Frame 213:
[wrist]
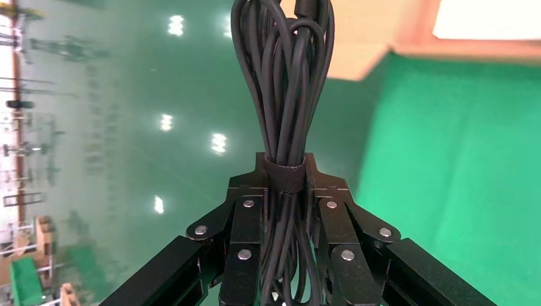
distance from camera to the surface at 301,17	13.1 centimeters.
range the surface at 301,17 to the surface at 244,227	8.7 centimeters.
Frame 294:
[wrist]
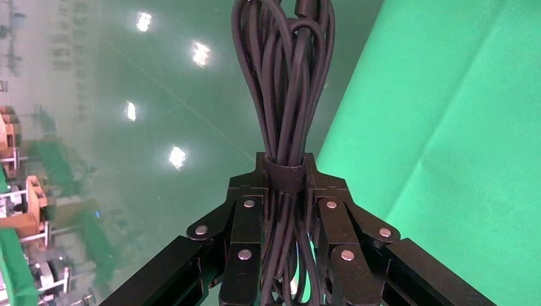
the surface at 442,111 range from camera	33.3 centimeters.
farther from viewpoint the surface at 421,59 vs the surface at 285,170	The surface at 421,59.
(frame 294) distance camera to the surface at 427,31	33.2 centimeters.
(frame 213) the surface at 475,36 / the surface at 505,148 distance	12.2 centimeters.
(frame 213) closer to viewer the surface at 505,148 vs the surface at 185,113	The surface at 505,148.
